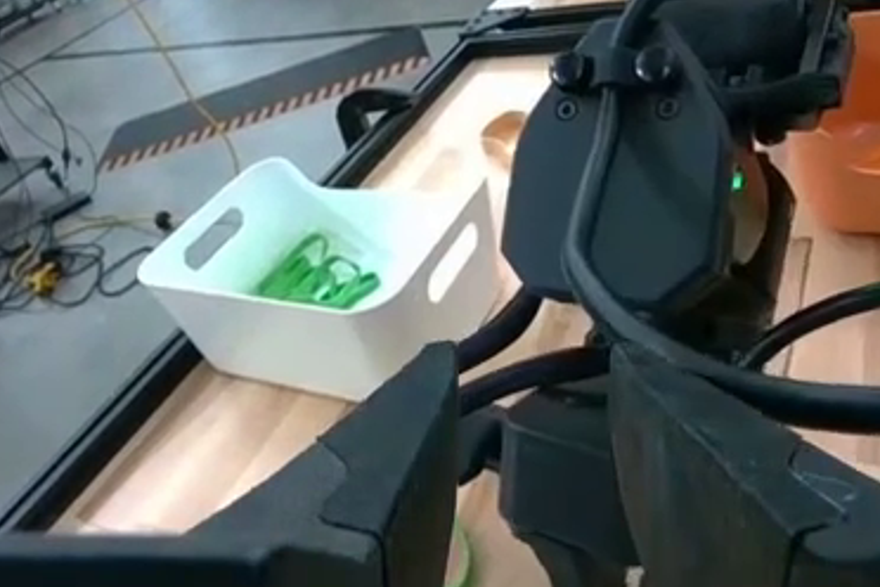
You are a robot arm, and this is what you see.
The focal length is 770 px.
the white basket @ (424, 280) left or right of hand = Left
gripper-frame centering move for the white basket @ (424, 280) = 3.2 cm left and 10.0 cm down
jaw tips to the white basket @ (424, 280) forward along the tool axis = 27.1 cm
